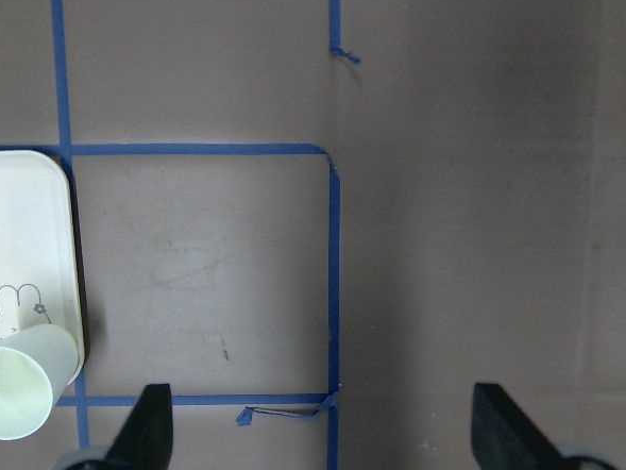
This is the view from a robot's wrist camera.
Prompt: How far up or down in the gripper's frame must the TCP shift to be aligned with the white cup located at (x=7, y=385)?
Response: down: 134 mm

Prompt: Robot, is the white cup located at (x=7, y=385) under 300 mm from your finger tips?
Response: no

